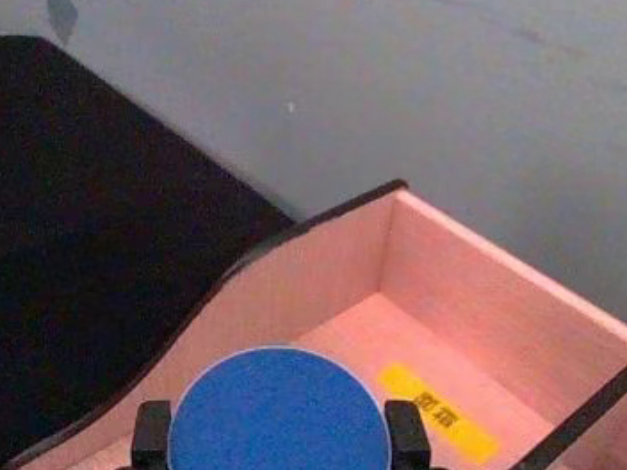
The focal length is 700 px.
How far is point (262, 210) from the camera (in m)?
0.503
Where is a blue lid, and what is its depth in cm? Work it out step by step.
Pixel: (278, 437)
Edge pixels: (170, 450), (389, 450)
Span in the image = 389 - 170 = 219 px
Actual span: about 4.6 cm
Distance = focal length * actual span / span in the image = 700 * 4.6 / 219 = 14.7 cm
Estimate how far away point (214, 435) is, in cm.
14.8
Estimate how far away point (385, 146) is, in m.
0.407
